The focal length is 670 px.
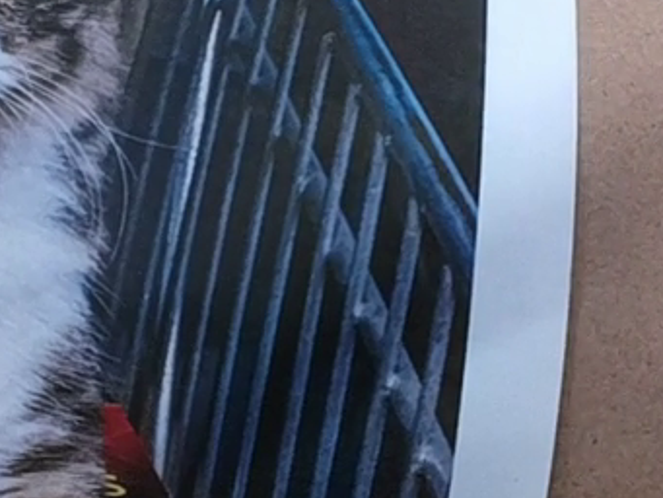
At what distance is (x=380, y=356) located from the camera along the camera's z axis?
105 mm

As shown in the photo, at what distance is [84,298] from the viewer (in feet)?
0.364

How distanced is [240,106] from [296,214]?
0.075 ft

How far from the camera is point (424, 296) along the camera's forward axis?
105 mm

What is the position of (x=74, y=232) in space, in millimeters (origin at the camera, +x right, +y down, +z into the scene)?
(-46, -3, 113)

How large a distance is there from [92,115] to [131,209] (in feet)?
0.065

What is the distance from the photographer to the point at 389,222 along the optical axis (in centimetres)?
10.8

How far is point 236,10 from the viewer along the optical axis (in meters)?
0.118

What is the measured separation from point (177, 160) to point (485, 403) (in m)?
0.067

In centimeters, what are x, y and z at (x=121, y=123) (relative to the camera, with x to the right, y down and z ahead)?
(-3.9, -2.3, 11.7)

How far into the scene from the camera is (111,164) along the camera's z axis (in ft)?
0.380

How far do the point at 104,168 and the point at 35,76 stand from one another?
0.024m

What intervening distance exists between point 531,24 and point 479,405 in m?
0.065

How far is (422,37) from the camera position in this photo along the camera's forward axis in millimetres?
112

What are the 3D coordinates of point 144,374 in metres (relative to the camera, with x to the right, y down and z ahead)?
(-0.032, 0.021, 0.109)

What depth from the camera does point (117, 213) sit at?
11.5 cm

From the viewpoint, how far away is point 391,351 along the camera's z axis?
105 millimetres

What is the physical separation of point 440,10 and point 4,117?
0.272 feet
